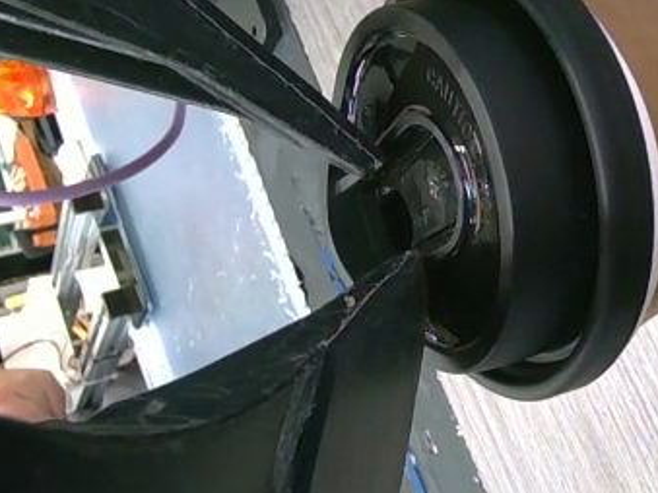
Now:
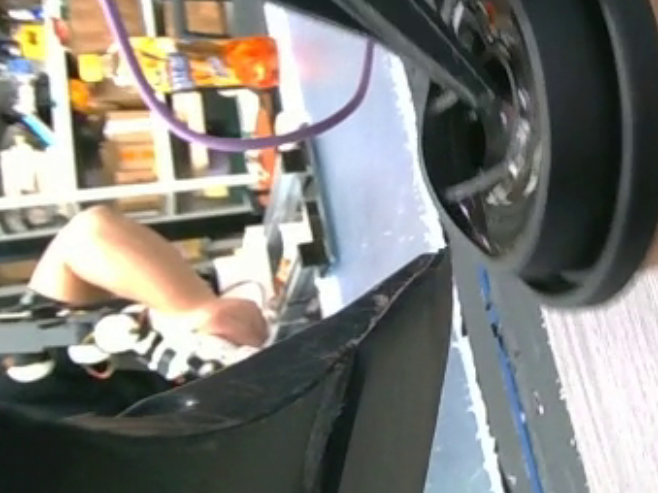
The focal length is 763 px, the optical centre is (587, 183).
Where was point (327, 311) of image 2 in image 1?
[147, 364]
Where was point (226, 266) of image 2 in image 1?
[6, 328]
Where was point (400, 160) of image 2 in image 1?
[232, 191]
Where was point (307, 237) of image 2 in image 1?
[113, 284]
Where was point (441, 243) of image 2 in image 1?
[293, 281]
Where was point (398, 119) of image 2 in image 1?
[225, 146]
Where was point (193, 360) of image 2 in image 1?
out of view
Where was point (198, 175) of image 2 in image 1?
out of view
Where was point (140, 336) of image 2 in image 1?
out of view
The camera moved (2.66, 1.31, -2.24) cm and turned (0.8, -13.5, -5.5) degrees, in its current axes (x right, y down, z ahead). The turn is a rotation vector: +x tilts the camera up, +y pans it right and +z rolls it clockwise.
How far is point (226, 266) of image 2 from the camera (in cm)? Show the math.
Same point in image 1: (6, 328)
Lens distortion: too large to triangulate
Estimated depth ≈ 109.4 cm
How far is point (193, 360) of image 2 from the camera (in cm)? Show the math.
Same point in image 1: out of view, so can't triangulate
Estimated depth ≈ 85.8 cm
